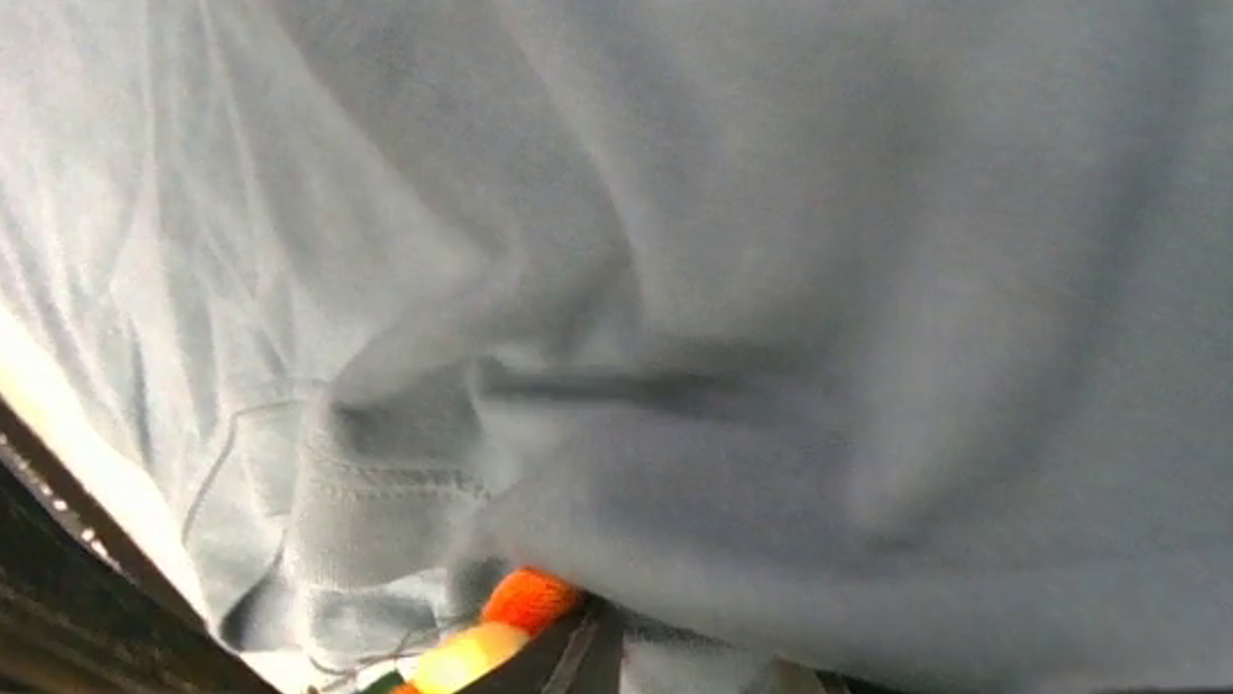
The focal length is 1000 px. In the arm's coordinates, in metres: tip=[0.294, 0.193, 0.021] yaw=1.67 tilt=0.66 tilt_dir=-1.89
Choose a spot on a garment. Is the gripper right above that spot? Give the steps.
Garment: pixel (892, 221)
Going straight down, the gripper lands at: (696, 594)
Offset right in the picture ≈ 0.023 m
Offset up in the picture ≈ 0.061 m
Picture right, in the arm's axes = (cos(yaw), sin(yaw)) = (cos(1.67), sin(1.67)) = (-0.099, 0.995)
Picture up, in the arm's axes = (-sin(yaw), cos(yaw)) = (-0.995, -0.099)
Move = offset right · picture right + offset up · picture up = 0.023 · (-0.099, 0.995) + 0.061 · (-0.995, -0.099) = (-0.063, 0.017) m
Target = tip + move = (0.294, 0.193) + (-0.063, 0.017) = (0.231, 0.210) m
Distance to move = √((-0.063)² + 0.017²) = 0.065 m
Lined up (within 0.02 m)? 0.065 ≥ 0.02, so no
